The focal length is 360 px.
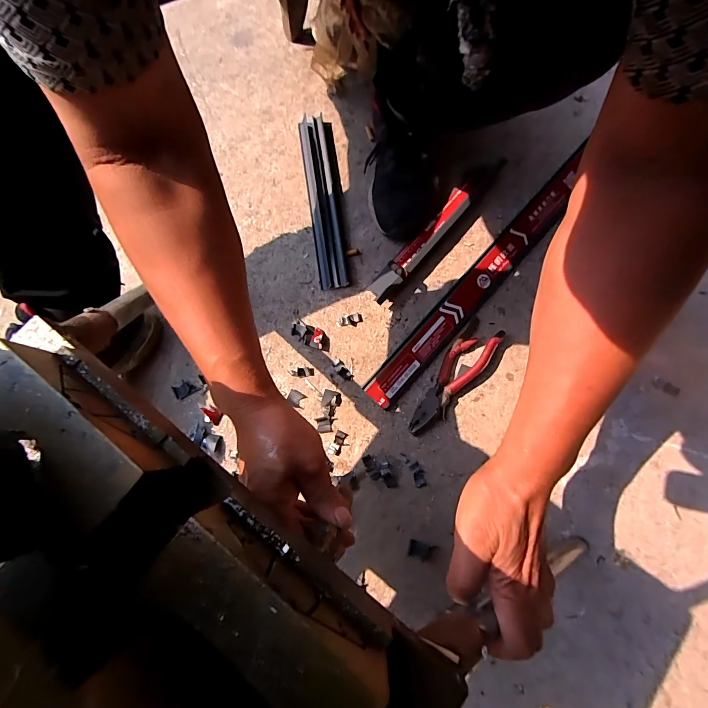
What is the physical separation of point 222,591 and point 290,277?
49.8 cm

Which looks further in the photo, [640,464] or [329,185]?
[329,185]

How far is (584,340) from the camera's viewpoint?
0.257m

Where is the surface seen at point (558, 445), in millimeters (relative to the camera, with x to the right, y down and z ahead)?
(157, 70, 274)

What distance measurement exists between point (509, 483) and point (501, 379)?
0.939ft

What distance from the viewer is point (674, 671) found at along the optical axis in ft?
1.471

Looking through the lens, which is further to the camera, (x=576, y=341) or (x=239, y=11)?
(x=239, y=11)

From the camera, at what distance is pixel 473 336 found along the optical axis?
1.813 ft

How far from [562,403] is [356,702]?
8.88 inches

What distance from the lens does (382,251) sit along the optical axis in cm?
59.1

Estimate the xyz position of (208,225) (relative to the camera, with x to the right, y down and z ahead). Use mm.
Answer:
(-117, -104, 286)

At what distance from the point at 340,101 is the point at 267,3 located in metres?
0.278

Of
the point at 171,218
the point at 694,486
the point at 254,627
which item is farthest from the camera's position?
the point at 694,486

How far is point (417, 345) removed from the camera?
538 mm

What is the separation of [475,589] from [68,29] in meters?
0.426

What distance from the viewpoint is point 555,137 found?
63.1 cm

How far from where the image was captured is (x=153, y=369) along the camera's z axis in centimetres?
56.5

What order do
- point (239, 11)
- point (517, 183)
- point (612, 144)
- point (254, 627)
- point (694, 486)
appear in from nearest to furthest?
point (254, 627)
point (612, 144)
point (694, 486)
point (517, 183)
point (239, 11)

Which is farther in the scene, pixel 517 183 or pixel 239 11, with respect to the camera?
pixel 239 11

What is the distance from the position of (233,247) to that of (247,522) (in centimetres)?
22.6

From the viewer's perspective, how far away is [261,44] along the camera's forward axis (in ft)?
2.268

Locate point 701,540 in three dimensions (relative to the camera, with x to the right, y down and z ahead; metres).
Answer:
(0.464, 0.249, 0.476)

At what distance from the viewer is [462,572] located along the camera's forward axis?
0.890 ft
